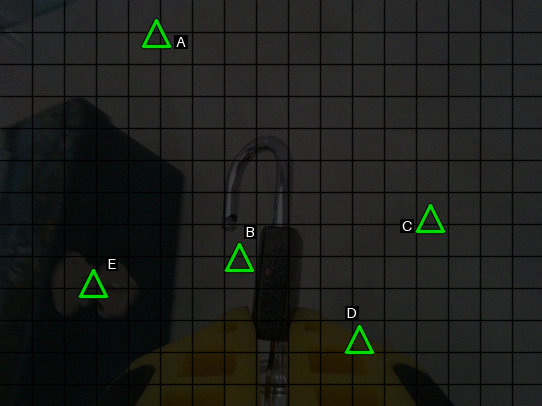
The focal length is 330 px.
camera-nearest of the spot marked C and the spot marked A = the spot marked C
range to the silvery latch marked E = 13.3 cm
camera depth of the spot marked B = 17.2 cm
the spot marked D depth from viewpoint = 7.2 cm
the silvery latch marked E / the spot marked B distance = 6.8 cm
